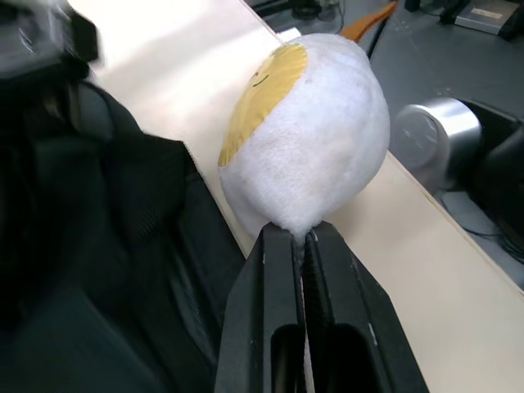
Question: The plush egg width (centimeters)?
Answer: Approx. 6.2 centimeters.

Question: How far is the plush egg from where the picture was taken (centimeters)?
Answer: Approx. 8.6 centimeters.

